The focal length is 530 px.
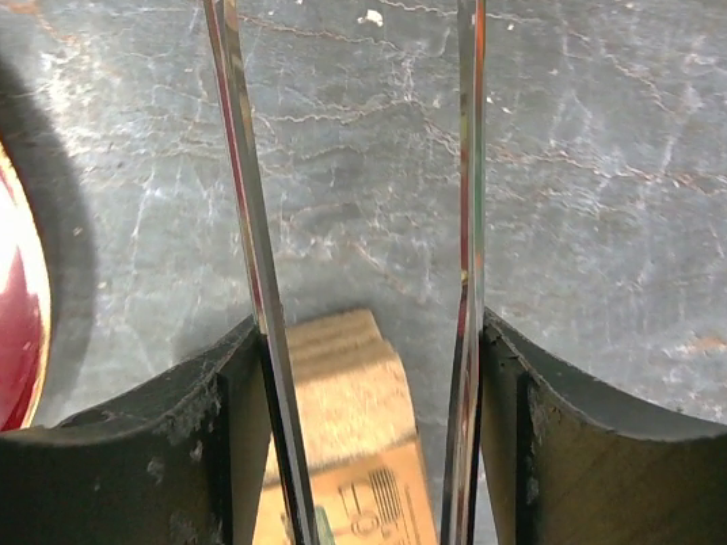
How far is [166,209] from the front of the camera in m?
0.233

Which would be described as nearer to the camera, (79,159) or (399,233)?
(79,159)

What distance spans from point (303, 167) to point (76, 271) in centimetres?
10.9

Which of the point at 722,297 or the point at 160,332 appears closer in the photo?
the point at 160,332

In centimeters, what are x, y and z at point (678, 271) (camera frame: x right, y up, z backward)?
(18.1, 0.0, -29.8)

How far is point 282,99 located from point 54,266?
0.122 metres

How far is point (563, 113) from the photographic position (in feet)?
0.829

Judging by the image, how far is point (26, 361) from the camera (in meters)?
0.238

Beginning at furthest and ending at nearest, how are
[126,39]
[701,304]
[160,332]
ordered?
1. [701,304]
2. [160,332]
3. [126,39]

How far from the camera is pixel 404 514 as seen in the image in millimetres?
244

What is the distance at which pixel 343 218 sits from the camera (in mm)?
250

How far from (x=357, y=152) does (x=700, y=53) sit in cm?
18.2

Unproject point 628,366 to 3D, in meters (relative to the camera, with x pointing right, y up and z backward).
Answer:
(0.159, -0.056, -0.313)

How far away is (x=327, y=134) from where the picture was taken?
0.236 m

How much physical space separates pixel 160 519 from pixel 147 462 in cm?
1.0

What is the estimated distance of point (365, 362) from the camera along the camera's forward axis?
0.740ft

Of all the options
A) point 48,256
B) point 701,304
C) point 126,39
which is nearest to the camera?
point 126,39

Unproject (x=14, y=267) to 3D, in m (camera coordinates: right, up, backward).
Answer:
(-0.147, 0.002, -0.226)

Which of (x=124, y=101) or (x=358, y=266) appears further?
(x=358, y=266)

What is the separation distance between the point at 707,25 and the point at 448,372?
0.219m

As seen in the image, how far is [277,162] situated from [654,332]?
238 mm

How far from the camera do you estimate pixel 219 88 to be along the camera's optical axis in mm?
221

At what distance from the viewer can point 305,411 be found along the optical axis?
22.4 cm
